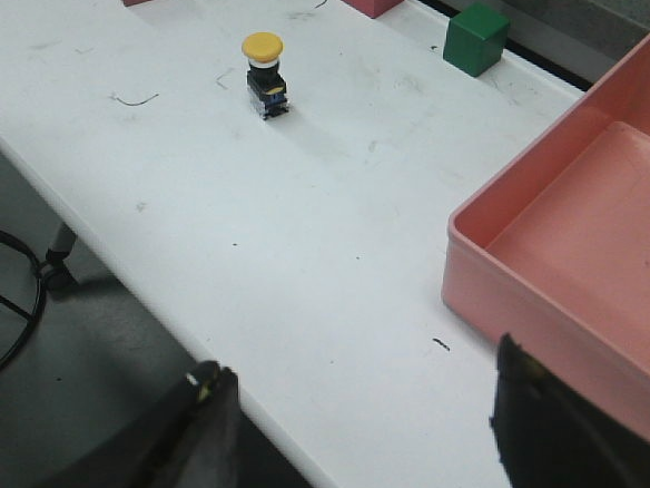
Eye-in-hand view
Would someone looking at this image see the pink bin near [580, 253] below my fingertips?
No

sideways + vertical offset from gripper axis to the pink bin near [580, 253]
Right by 19.1 cm, then down by 10.2 cm

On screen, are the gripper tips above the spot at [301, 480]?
Yes

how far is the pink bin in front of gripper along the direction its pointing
34.8 cm

